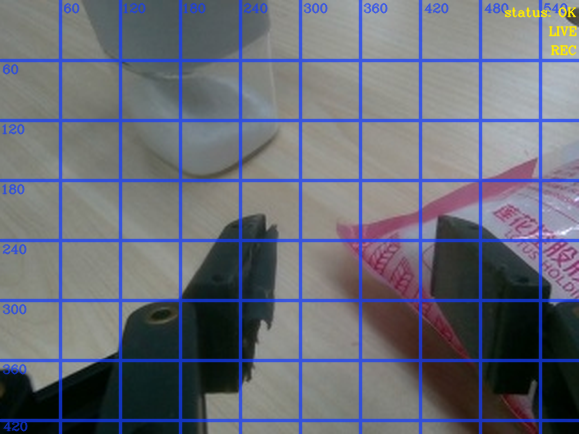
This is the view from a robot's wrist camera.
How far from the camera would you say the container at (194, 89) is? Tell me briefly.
Depth: 7 inches.

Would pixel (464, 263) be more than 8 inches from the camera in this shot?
no

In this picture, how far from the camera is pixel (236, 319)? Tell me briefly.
I'd say 3 inches.

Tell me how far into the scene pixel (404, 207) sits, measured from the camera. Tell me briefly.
The depth is 8 inches.

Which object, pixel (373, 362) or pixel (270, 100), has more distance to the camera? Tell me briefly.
It would be pixel (270, 100).

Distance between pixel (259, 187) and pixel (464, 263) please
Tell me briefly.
It comes to 6 inches.

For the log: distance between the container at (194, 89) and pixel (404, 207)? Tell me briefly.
5 inches or so.

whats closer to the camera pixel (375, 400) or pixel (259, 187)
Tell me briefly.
Looks like pixel (375, 400).

